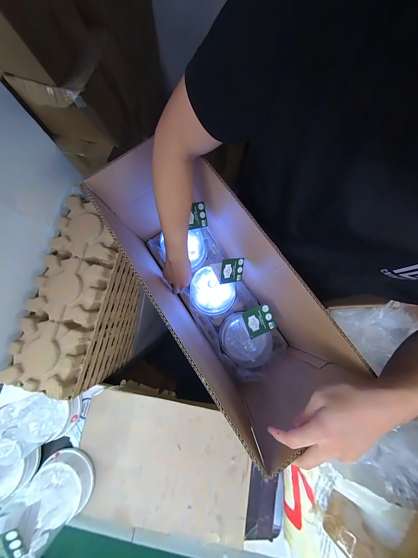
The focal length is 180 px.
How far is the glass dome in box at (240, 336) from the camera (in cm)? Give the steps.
Opposite edges: (247, 311), (247, 368)
True size ≈ 15.4 cm
Size in the image = 368 - 311 = 57 px
Depth = focal length · true size / size in the image = 180 · 15.4 / 57 = 48.6 cm
